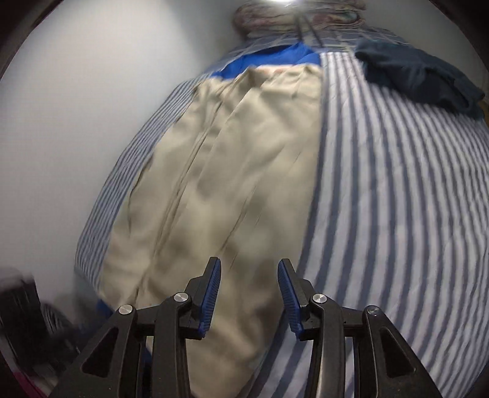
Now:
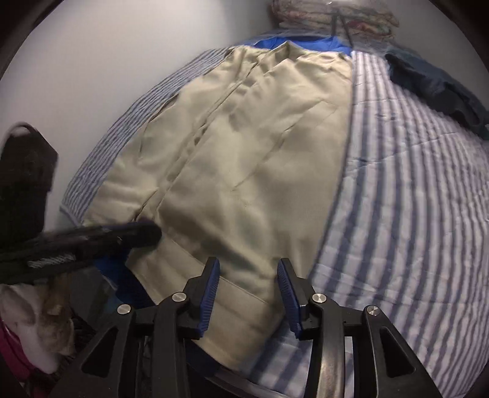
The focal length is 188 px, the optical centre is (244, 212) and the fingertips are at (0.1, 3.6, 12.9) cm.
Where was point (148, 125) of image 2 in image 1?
[131, 196]
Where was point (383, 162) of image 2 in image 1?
[358, 207]
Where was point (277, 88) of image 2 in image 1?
[242, 134]
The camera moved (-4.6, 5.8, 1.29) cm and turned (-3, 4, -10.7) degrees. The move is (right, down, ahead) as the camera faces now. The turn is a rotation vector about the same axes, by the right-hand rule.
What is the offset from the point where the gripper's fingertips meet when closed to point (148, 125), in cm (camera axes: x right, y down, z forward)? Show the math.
Same point in image 1: (131, 196)
Lens distortion: too large to triangulate
Depth ~ 24.6 cm
Right of the camera ~ -15.1 cm
Down from the camera ~ -13.7 cm
Offset = (right, down, depth) - fingertips = (-15.1, -13.7, 24.6) - (0.1, 3.6, 12.9) = (-15.2, -17.3, 11.7) cm
Between the fingers? no
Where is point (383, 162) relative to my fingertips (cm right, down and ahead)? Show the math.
Same point in image 1: (358, 207)
Lens distortion: too large to triangulate
Depth ~ 14.9 cm
Right of the camera ~ 14.2 cm
Down from the camera ~ -5.1 cm
Offset = (right, down, depth) - fingertips = (14.2, -5.1, 14.9) - (0.1, 3.6, 12.9) = (14.1, -8.7, 2.0) cm
Between the fingers? no
